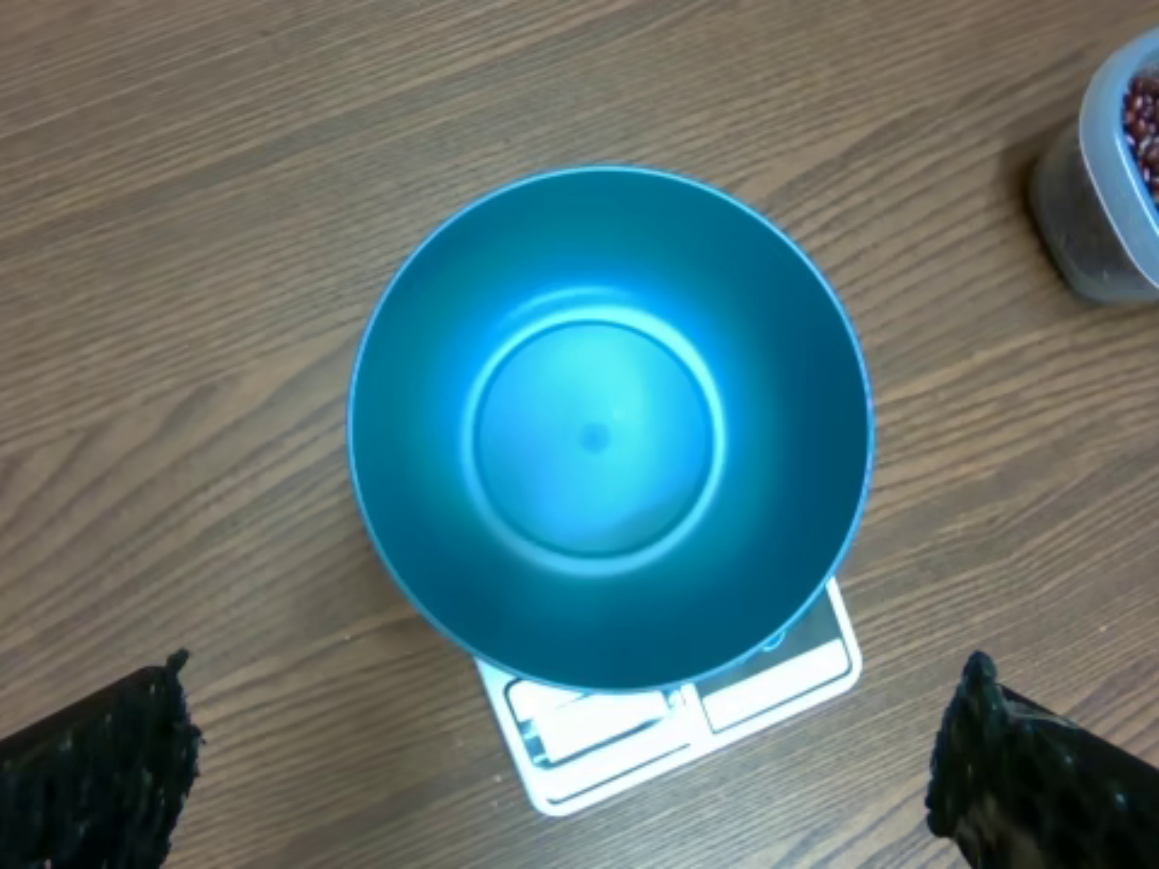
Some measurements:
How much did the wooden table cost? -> Can't tell from the photo
Any idea how wide the bright blue bowl at (612, 423) is? Measure in inches. -> 6.5
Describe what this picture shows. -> An empty blue bowl sits on a white scale on a wooden surface, with a container of dark red beans at the upper right and two dark gripper fingers at the lower corners.
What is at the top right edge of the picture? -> A container of dark red beans
